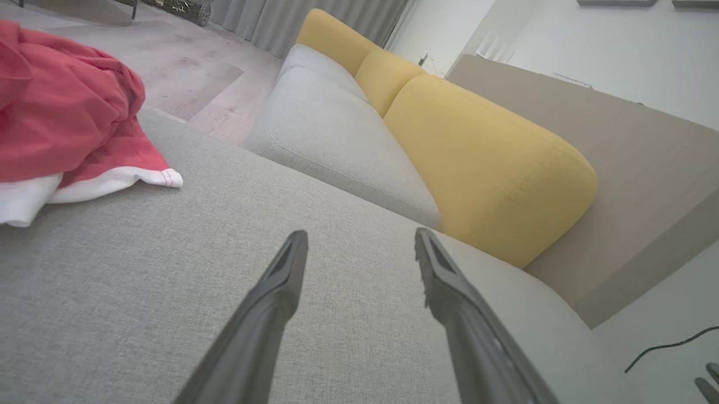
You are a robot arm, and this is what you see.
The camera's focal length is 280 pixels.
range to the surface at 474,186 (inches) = 31.8
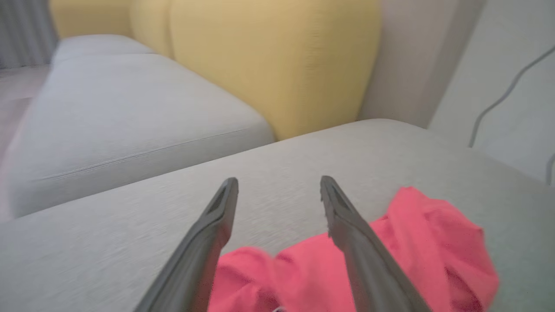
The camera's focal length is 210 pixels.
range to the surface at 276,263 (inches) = 6.3
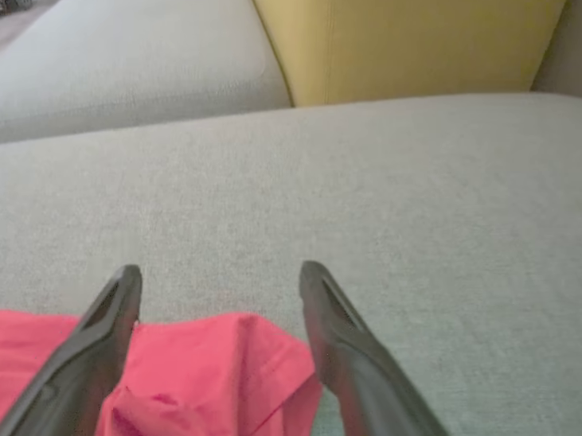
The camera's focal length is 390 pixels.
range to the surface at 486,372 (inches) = 7.7
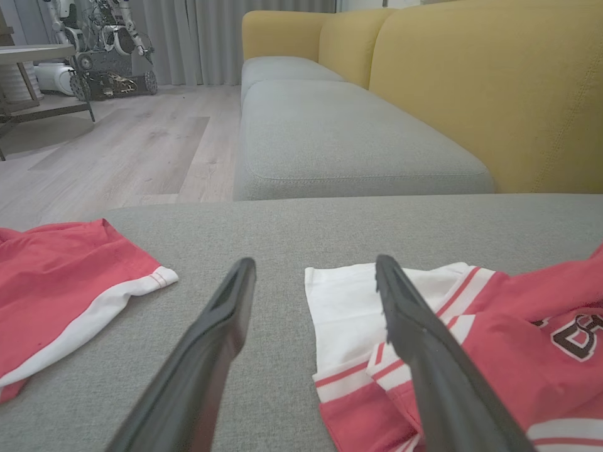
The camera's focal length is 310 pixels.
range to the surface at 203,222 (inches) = 14.9
